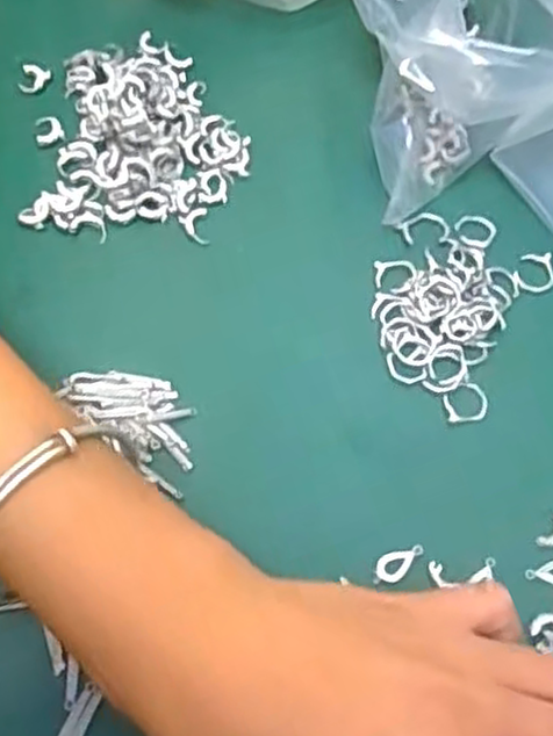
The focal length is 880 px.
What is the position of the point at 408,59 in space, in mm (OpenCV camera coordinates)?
(50, -117, 327)

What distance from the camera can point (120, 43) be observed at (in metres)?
0.40

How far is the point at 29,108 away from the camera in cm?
38.7

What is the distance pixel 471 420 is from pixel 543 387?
0.110ft

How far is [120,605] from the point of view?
0.745 ft

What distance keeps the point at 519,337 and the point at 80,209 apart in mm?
190

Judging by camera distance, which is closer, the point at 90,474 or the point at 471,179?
the point at 90,474

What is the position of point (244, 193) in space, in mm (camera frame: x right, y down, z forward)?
(-14, -76, 379)

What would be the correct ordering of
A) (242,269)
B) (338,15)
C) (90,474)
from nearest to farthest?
(90,474) → (242,269) → (338,15)

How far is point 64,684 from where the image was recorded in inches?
11.74

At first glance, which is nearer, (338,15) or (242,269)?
(242,269)

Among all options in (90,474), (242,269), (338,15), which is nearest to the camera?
(90,474)

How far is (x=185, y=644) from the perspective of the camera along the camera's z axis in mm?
225

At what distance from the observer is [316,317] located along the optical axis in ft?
1.16

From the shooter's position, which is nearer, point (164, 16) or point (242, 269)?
point (242, 269)

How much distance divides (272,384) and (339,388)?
0.03 meters

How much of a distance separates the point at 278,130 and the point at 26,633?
9.11 inches

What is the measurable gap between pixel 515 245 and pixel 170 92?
167 millimetres

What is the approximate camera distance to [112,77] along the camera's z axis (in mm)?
388

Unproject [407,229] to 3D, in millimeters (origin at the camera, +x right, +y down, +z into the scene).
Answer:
(56, -60, 373)

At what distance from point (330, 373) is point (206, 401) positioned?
0.165ft

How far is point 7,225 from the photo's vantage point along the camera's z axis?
364 mm

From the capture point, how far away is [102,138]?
1.238 feet
